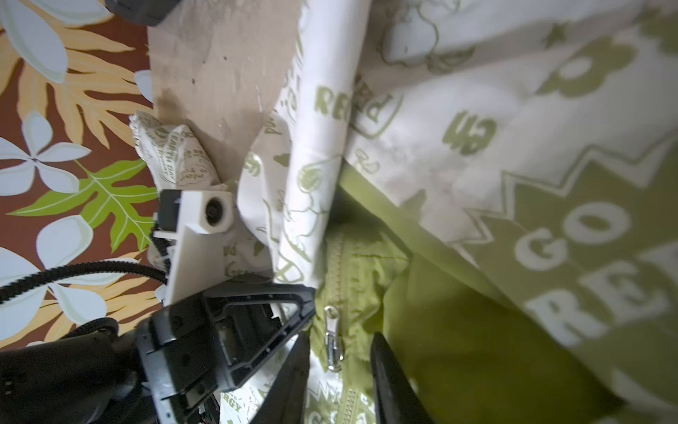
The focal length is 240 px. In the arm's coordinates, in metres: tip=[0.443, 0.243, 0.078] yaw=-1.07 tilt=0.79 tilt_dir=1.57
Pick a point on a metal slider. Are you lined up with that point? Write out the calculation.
Metal slider: at (333, 339)
Spot straight below the gripper: (381, 314)
Gap right in the image ≈ -0.024 m
Gap up in the image ≈ -0.017 m
Image right, in the arm's axes = (cos(yaw), sin(yaw)) = (cos(-1.07), sin(-1.07)) = (0.480, -0.877)
Image up, in the arm's axes = (-sin(yaw), cos(yaw)) = (0.877, 0.480)
Move = gap right * image right + gap up * image up = -0.024 * (0.480, -0.877) + (-0.017) * (0.877, 0.480) = (-0.026, 0.013) m
Target = tip + move = (0.443, 0.243) + (-0.026, 0.013) = (0.417, 0.256) m
Distance to move = sqrt((-0.026)^2 + 0.013^2) = 0.029 m
Lined up (within 0.02 m)? 0.029 >= 0.02, so no
